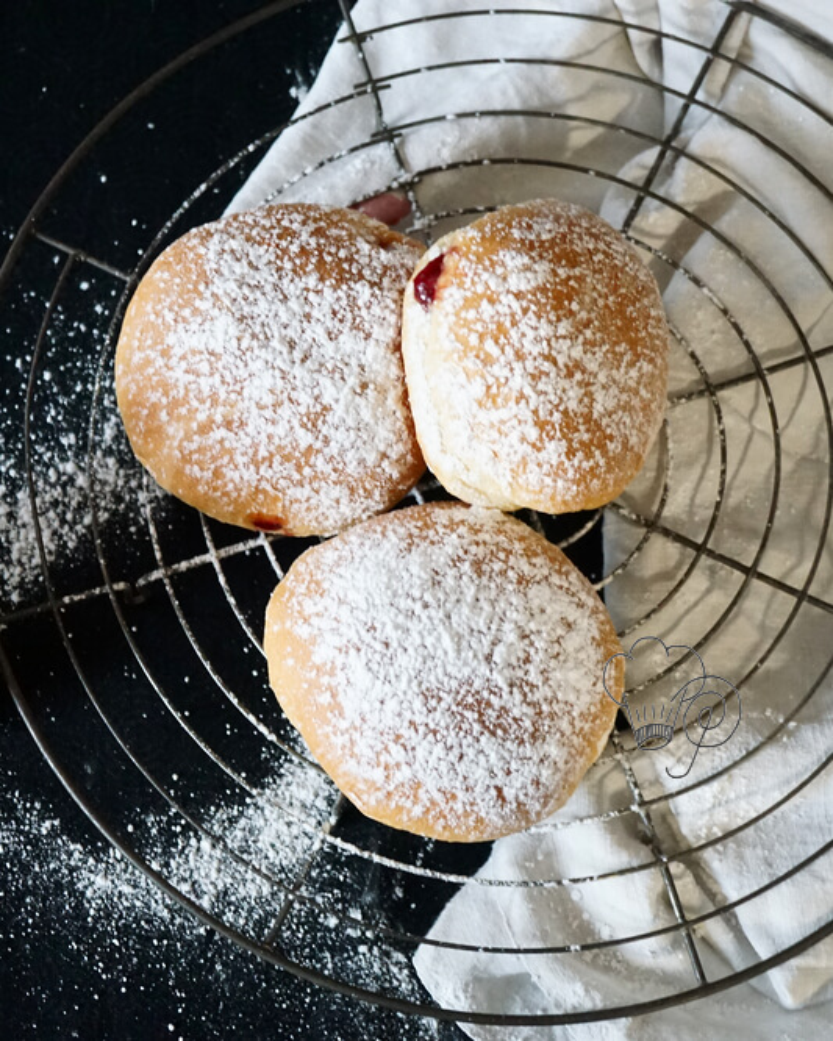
Tell me if the doughnut at (446, 668) is wider than 5.4 inches.

no

